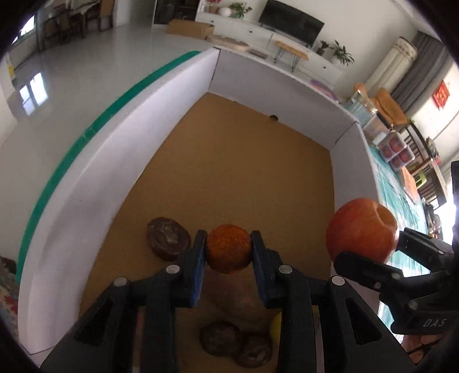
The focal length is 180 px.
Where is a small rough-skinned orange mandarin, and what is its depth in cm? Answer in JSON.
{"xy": [228, 248], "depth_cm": 9.7}
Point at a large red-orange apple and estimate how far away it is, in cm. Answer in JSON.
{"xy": [362, 229], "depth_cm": 8.6}
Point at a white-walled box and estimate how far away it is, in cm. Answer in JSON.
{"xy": [114, 161], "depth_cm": 12.6}
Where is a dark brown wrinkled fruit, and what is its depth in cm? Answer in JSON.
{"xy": [169, 239], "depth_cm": 15.4}
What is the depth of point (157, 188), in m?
0.20
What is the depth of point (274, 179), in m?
0.25
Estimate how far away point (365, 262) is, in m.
0.08
